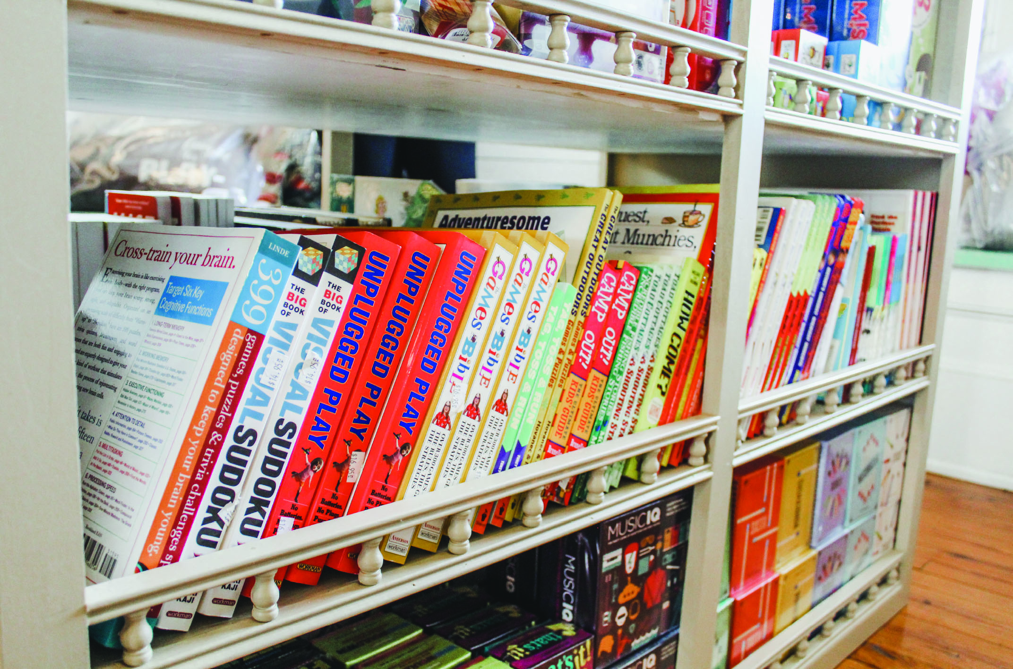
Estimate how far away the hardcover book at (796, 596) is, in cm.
128.1
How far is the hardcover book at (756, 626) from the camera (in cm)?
117.7
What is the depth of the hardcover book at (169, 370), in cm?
54.8
